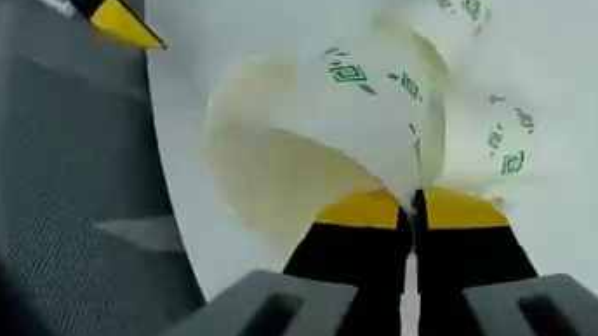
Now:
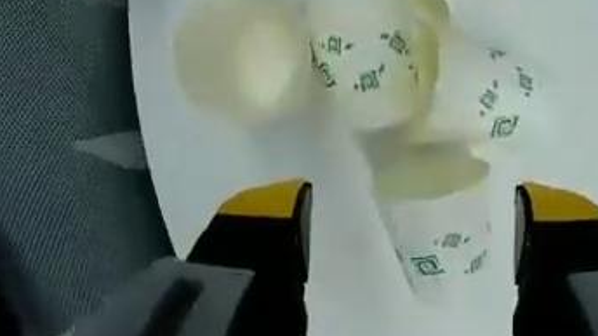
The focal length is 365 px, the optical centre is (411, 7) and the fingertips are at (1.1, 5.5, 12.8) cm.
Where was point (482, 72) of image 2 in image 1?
[485, 118]
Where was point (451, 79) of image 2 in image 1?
[457, 128]
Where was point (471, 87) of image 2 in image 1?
[477, 133]
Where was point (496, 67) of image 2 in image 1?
[497, 111]
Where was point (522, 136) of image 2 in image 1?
[531, 169]
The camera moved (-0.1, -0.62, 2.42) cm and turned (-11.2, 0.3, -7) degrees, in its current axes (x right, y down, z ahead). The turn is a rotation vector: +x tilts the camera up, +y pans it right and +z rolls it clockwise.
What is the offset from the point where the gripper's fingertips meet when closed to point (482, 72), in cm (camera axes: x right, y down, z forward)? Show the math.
Same point in image 1: (485, 118)
Lens distortion: too large to triangulate
Depth by eye ≈ 19.3 cm
Right of the camera = (x - centre x) · depth / focal length = (482 - 411) · 19.3 / 365 = 3.8 cm
Down from the camera = (y - centre y) · depth / focal length = (72 - 7) · 19.3 / 365 = 3.4 cm
From the fingertips = (right, down, depth) - fingertips = (3.8, 3.4, 19.3) - (1.1, 5.5, 12.8) = (2.7, -2.1, 6.5) cm
Is that point where the fingertips would close? no
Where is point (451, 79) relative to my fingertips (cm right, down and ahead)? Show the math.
Same point in image 1: (457, 128)
Lens distortion: too large to triangulate
Depth by eye ≈ 18.8 cm
Right of the camera = (x - centre x) · depth / focal length = (451 - 411) · 18.8 / 365 = 2.1 cm
Down from the camera = (y - centre y) · depth / focal length = (79 - 7) · 18.8 / 365 = 3.7 cm
From the fingertips = (right, down, depth) - fingertips = (2.1, 3.7, 18.8) - (1.1, 5.5, 12.8) = (1.0, -1.8, 6.0) cm
Is that point where the fingertips would close? no
